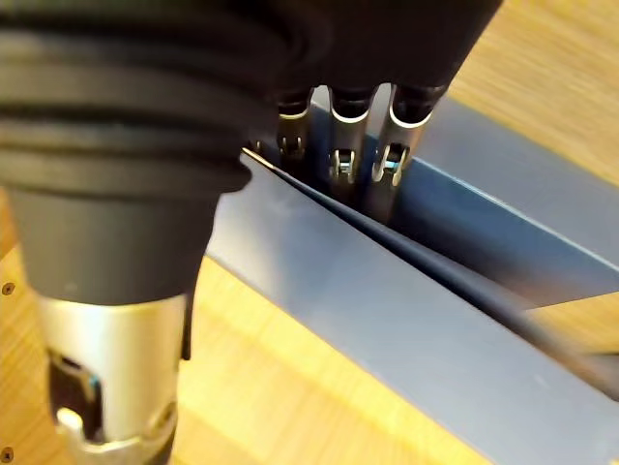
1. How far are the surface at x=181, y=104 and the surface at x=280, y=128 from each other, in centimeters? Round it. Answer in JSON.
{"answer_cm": 8}
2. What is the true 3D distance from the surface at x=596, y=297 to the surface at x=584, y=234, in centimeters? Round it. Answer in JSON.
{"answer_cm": 12}
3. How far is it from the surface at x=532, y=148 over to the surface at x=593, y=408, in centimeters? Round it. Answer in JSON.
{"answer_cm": 11}
